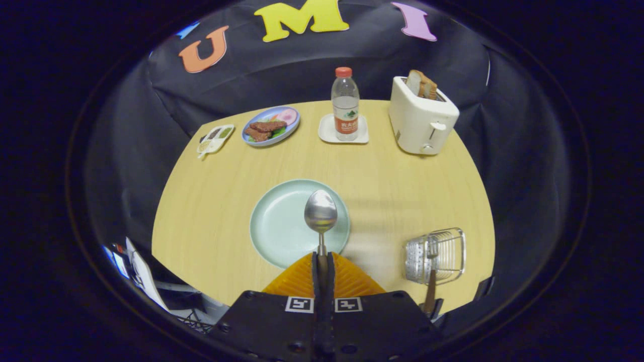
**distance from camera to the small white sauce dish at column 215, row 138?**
about 503 mm

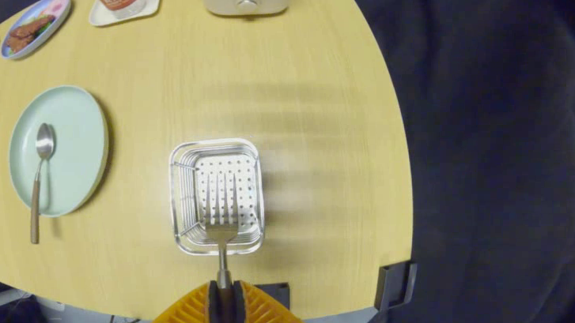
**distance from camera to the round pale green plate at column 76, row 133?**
about 265 mm

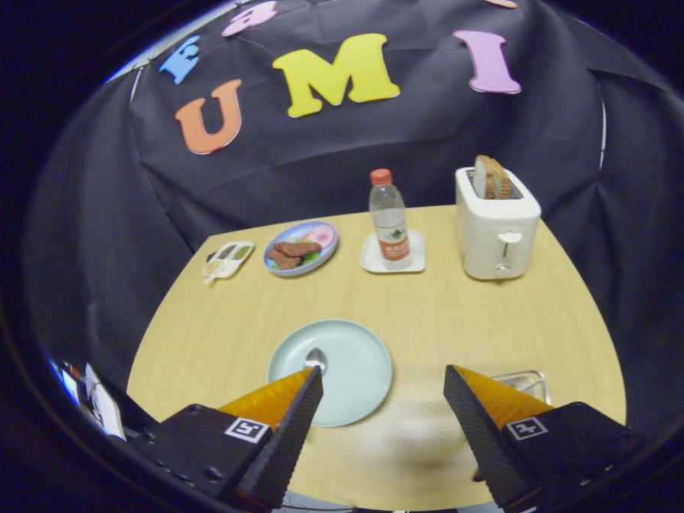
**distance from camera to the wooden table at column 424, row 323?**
about 376 mm

